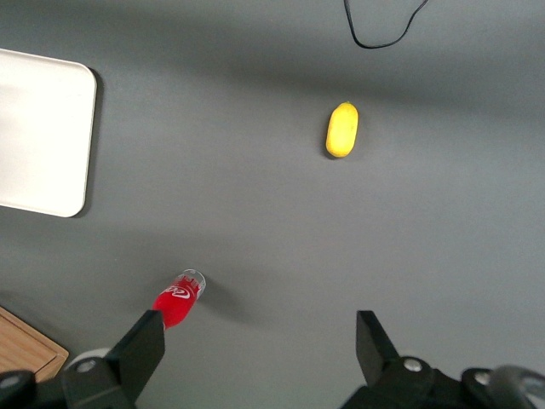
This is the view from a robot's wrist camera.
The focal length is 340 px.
### Measure the point at (196,29) to the point at (273,214), straight line. Answer in mm. Roughly is fine.
The distance of the point at (196,29) from the point at (273,214) is about 320mm.

### What's the distance from my viewpoint to the point at (404,348) (mm)? Roughly is fine.
The estimated depth of the point at (404,348) from the camera is 647mm.

### How much is the distance from the point at (404,371) to the point at (450,68) (mm)? Roughly is fine.
Straight-line distance, the point at (404,371) to the point at (450,68): 564mm.

### depth of the point at (273,214)
Answer in mm. Roughly is fine.
Seen from the camera, the point at (273,214) lies at a depth of 579mm.

### How far does the point at (163,380) lie from the point of view of this shot (mm)? Roughly is fine.
From the look of it, the point at (163,380) is 635mm from the camera.

### Checking: how far is the point at (404,348) from the point at (163,380) (mm)? Roughly is fine.
Straight-line distance, the point at (404,348) to the point at (163,380): 456mm.

